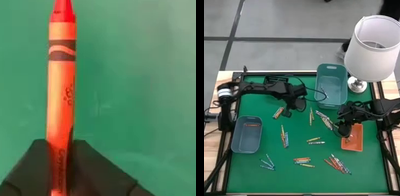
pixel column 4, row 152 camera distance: 14.2 cm
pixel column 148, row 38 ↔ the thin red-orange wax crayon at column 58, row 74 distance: 5.3 cm
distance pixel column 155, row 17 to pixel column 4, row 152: 8.5 cm
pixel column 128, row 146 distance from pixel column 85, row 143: 4.2 cm
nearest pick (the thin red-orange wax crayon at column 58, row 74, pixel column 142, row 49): the thin red-orange wax crayon at column 58, row 74
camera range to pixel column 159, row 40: 13.7 cm
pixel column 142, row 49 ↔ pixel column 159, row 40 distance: 0.7 cm
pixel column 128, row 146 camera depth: 14.3 cm
